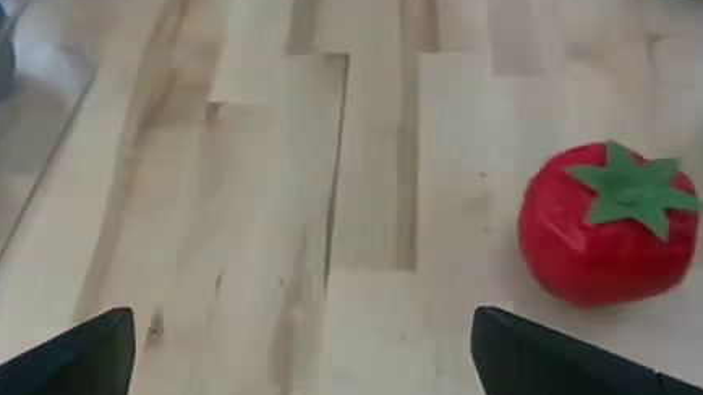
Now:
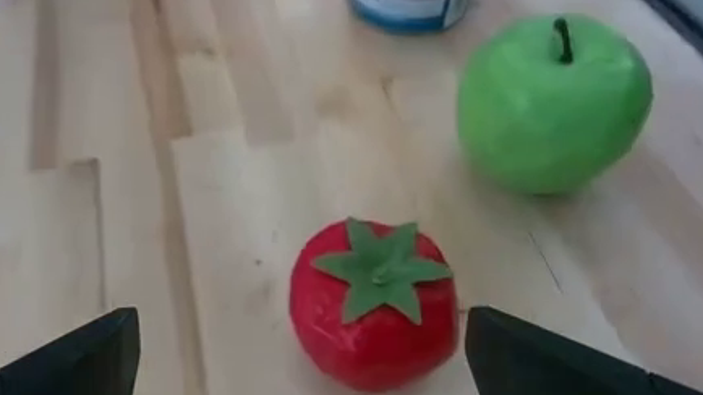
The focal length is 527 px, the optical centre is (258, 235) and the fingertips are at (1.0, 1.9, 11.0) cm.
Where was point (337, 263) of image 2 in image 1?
[587, 174]
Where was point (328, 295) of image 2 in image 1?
[572, 198]
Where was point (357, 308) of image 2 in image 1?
[599, 216]
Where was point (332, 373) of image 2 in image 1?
[541, 278]
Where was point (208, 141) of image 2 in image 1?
[453, 60]
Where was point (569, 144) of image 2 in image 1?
out of view
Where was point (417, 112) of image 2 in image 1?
[681, 75]
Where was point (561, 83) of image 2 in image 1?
out of view
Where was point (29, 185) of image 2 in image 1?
[285, 65]
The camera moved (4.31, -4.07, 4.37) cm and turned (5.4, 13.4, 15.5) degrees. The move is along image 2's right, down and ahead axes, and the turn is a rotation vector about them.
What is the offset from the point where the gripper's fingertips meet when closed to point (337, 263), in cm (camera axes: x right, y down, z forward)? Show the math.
Match in image 1: (587, 174)
Lens distortion: small
Without the rotation = (587, 174) rotated by (-5.4, -13.4, -15.5) degrees = (416, 167)
Disparity in y = 167 - 263 = -96 px
Pixels from centre = 167 - 235 = -68 px
Depth = (focal length · move down - pixels from centre · move ahead) / disparity = (527 · (-4.07) - (-68) · 4.37) / (-96) = (-2144.89 - (-297.16)) / (-96) = -1847.73 / (-96) = 19.2 cm
Right of the camera = (x - centre x) · depth / focal length = (337 - 258) · 19.2 / 527 = 2.9 cm
Down from the camera = (y - centre y) · depth / focal length = (263 - 235) · 19.2 / 527 = 1.0 cm
Offset = (right, down, depth) - fingertips = (2.9, 1.0, 19.2) - (1.0, 1.9, 11.0) = (1.9, -0.9, 8.2) cm
Would closing now pinch that exact spot? no
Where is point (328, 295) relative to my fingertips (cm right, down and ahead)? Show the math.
Match in image 1: (572, 198)
Lens distortion: small
Without the rotation = (572, 198) rotated by (-5.4, -13.4, -15.5) degrees = (410, 190)
Disparity in y = 190 - 295 = -105 px
Pixels from centre = 190 - 235 = -45 px
Depth = (focal length · move down - pixels from centre · move ahead) / disparity = (527 · (-4.07) - (-45) · 4.37) / (-105) = (-2144.89 - (-196.65)) / (-105) = -1948.24 / (-105) = 18.6 cm
Right of the camera = (x - centre x) · depth / focal length = (328 - 258) · 18.6 / 527 = 2.5 cm
Down from the camera = (y - centre y) · depth / focal length = (295 - 235) · 18.6 / 527 = 2.1 cm
Offset = (right, down, depth) - fingertips = (2.5, 2.1, 18.6) - (1.0, 1.9, 11.0) = (1.5, 0.2, 7.6) cm
Would closing now pinch that exact spot? no
